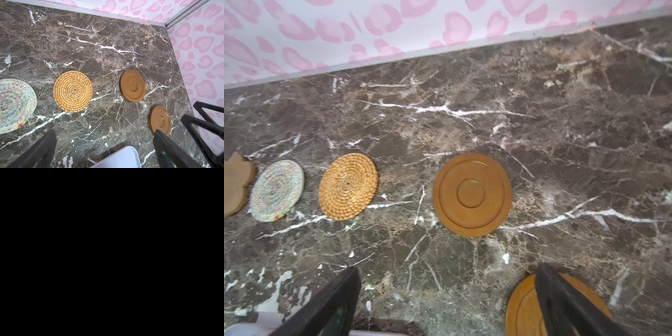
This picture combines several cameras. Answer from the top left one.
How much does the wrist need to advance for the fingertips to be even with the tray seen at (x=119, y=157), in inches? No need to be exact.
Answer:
around 4 inches
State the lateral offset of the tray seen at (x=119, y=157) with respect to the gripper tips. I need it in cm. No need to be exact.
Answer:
5 centimeters to the right
